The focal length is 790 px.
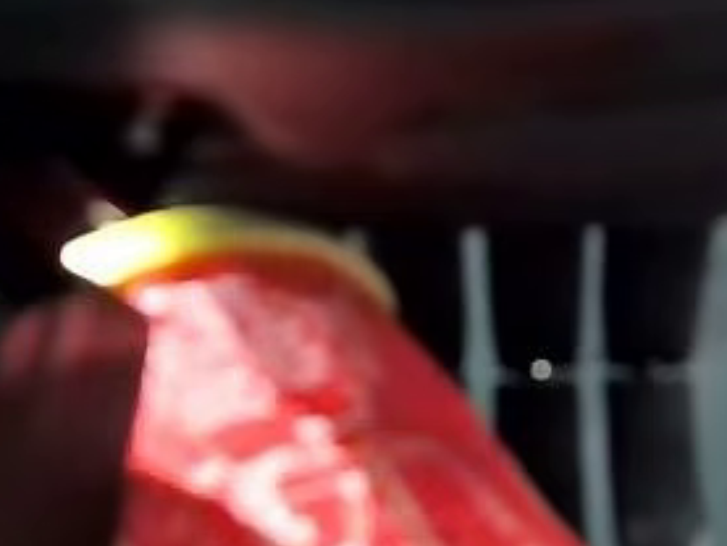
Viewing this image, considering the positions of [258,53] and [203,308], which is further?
[203,308]

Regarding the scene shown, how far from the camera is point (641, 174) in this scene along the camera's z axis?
0.071 m

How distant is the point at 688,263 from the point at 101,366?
0.272 ft

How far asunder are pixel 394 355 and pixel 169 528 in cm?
3.4

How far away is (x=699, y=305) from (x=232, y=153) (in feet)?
0.276

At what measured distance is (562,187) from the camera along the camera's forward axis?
74 mm

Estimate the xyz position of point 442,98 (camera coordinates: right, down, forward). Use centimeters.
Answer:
(0.6, -1.3, 6.3)

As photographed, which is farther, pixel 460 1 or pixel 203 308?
pixel 203 308

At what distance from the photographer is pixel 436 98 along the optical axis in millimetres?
63

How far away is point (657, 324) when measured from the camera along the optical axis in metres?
0.123

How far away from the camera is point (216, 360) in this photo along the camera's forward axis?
10.3 cm

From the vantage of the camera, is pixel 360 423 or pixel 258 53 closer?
pixel 258 53

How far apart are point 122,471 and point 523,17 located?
0.229ft

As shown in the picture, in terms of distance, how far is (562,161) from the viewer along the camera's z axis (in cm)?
7.0

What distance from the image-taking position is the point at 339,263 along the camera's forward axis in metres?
0.113

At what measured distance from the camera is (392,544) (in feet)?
0.287

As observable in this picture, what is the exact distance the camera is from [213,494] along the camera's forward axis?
0.315 ft

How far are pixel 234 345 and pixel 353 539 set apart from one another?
3.0 cm

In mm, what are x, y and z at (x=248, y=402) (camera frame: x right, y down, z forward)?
(-14, 16, 100)

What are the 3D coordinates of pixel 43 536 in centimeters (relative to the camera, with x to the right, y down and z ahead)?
(-3.5, 3.0, 9.4)
